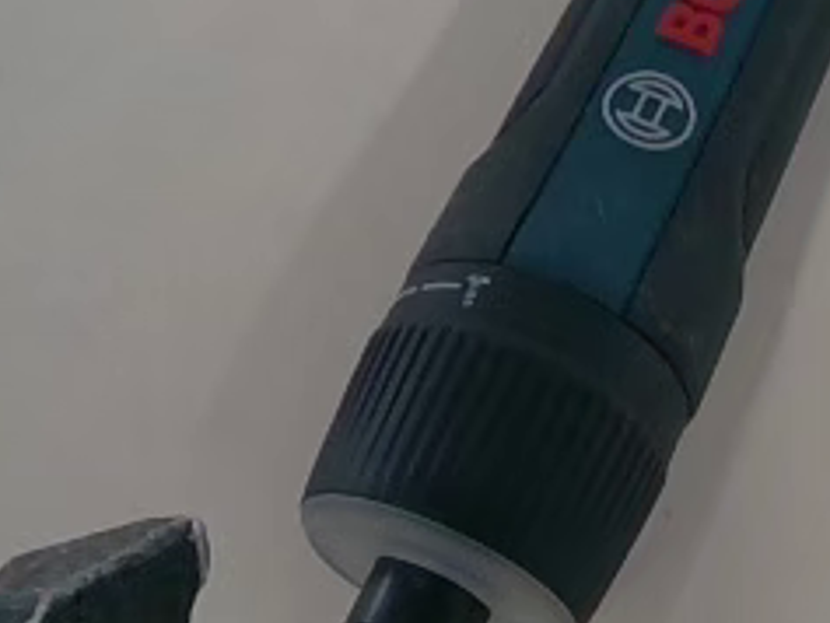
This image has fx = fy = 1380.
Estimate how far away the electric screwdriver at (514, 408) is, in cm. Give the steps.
Actual span ≈ 3.7 cm
Opposite edges: (371, 337), (659, 481)
Span in pixels = sqrt((659 - 371)^2 + (481 - 337)^2) = 322 px
Distance = focal length * actual span / span in pixels = 1380 * 3.7 / 322 = 15.9 cm
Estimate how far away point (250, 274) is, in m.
0.181
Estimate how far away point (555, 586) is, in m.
0.144
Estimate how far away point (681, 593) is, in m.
0.162
